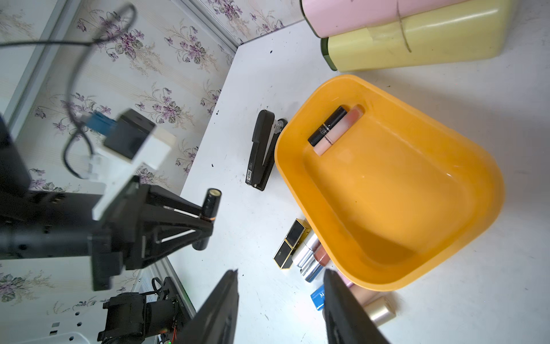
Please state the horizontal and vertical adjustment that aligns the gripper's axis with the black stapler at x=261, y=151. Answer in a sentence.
You'd move 3.3 centimeters left and 5.4 centimeters down.
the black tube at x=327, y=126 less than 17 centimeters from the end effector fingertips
no
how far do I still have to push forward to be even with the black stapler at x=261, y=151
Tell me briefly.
Roughly 30.1 centimeters ahead of the tips.
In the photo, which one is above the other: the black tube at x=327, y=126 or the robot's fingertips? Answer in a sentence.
The black tube at x=327, y=126 appears above the robot's fingertips in the photo.
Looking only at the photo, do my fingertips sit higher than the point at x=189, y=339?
Yes.
